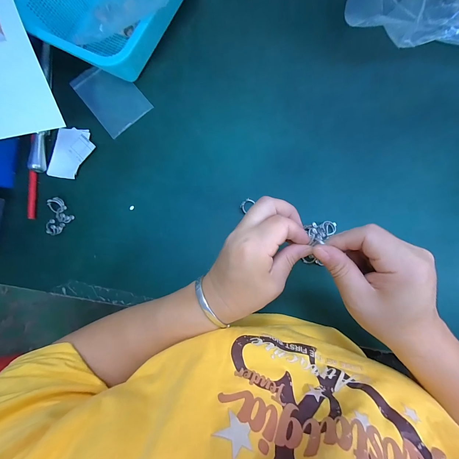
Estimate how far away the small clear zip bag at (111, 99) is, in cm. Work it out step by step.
Edge pixels: (90, 68), (134, 123)
Physical size: about 11.0 cm
Apparent size = sqrt((134 - 90)^2 + (123 - 68)^2) = 70 px
Focal length: about 240 px
Depth = focal length * physical size / apparent size = 240 * 11.0 / 70 = 37.7 cm
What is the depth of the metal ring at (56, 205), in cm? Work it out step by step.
Edge pixels: (52, 197), (60, 213)
Physical size: about 2.5 cm
Apparent size = sqrt((60 - 52)^2 + (213 - 197)^2) = 18 px
Depth = focal length * physical size / apparent size = 240 * 2.5 / 18 = 33.3 cm
